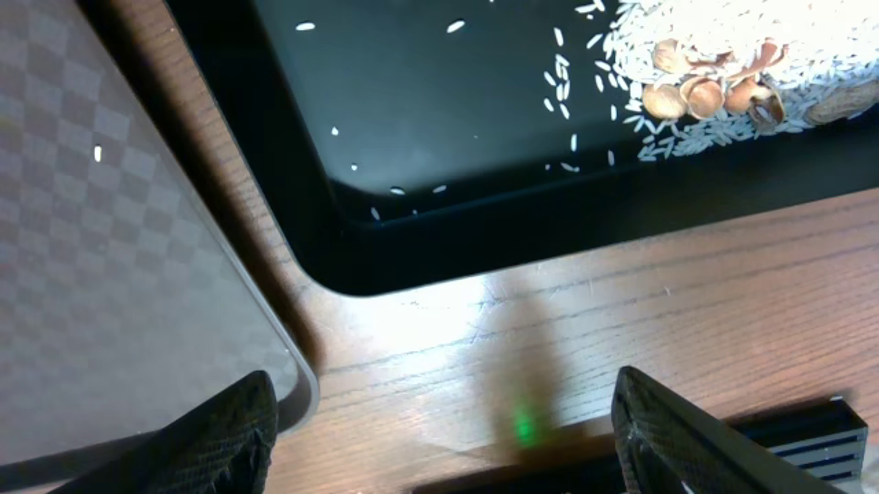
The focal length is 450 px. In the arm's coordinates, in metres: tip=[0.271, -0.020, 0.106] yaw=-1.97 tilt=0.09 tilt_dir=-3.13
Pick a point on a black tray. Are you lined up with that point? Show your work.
Black tray: pixel (429, 95)
Going straight down, the gripper lands at: (427, 193)
Error right in the image ≈ 0.001 m
Error up in the image ≈ 0.043 m
Image right, in the arm's axes = (cos(yaw), sin(yaw)) = (cos(-1.97), sin(-1.97)) = (-0.389, -0.921)
Image up, in the arm's axes = (-sin(yaw), cos(yaw)) = (0.921, -0.389)
Move = error right × image right + error up × image up = 0.001 × (-0.389, -0.921) + 0.043 × (0.921, -0.389) = (0.039, -0.018) m
Target = tip + move = (0.271, -0.020) + (0.039, -0.018) = (0.310, -0.038) m
Length of the move = √(0.039² + (-0.018)²) = 0.043 m
Lined up (within 0.02 m)? 0.043 ≥ 0.02, so no
